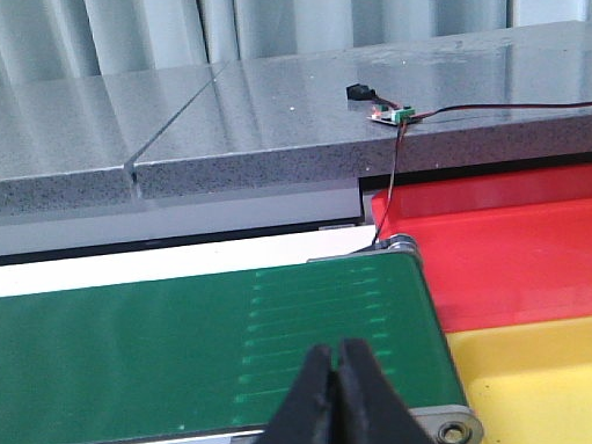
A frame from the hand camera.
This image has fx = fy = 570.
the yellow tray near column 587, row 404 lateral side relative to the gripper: right
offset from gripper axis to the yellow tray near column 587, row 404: 6 inches to the right, then 6 inches down
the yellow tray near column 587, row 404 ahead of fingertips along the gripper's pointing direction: 7 inches
